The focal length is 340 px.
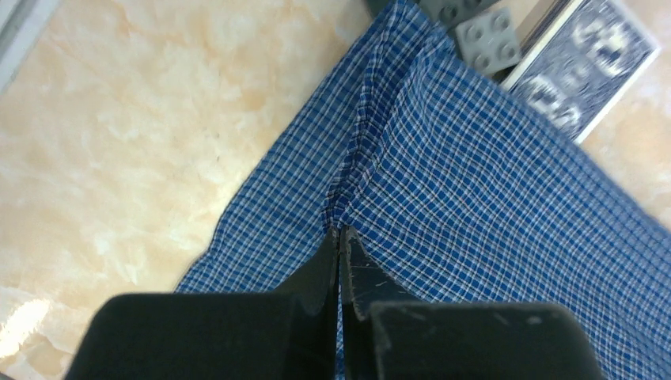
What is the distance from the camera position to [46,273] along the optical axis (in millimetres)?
225

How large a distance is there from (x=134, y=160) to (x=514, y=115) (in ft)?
0.767

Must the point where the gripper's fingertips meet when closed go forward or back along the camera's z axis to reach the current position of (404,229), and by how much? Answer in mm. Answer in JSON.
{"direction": "forward", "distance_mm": 72}

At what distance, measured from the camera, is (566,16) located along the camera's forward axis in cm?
19.3

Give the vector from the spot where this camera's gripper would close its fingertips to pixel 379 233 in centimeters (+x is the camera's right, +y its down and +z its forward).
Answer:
(2.4, 0.8, 7.0)

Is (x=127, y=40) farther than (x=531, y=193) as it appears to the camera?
No

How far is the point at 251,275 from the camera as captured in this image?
232 mm

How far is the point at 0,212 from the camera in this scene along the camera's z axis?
214mm

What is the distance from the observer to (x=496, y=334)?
3.1 cm

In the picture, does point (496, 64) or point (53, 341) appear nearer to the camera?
point (496, 64)

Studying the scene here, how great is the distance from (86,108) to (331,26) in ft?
0.508

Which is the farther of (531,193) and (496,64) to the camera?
(531,193)

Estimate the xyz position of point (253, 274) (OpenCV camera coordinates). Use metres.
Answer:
(-0.059, 0.057, 0.231)

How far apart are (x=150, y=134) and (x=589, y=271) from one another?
0.312 metres

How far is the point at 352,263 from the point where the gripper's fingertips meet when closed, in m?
0.049

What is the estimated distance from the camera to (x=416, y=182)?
21.5cm

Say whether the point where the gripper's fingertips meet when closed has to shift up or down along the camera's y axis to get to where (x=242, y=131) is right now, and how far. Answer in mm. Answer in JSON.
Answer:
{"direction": "up", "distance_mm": 56}

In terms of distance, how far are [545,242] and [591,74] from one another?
0.110 meters

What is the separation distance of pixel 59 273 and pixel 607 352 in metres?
0.394

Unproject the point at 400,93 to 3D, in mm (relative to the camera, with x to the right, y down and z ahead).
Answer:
(34, -55, 197)

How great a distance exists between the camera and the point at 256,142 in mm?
215

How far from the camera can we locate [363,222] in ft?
0.710

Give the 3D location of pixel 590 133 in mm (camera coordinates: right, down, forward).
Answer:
(171, -39, 231)

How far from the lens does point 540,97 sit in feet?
0.666

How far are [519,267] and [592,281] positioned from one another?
2.35 inches
